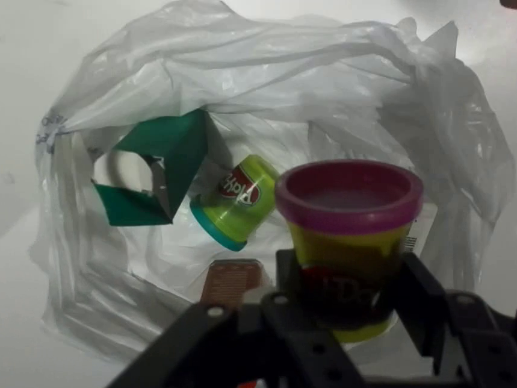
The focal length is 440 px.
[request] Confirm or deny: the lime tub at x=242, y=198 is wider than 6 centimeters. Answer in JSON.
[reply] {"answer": false}
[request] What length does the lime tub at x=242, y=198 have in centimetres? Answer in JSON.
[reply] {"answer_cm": 6.4}
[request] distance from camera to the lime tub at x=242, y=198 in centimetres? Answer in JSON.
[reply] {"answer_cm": 29.6}
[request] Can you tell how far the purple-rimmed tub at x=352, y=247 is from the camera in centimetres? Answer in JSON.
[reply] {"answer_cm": 13.3}
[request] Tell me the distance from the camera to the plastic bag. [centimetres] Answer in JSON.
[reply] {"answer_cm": 25.4}
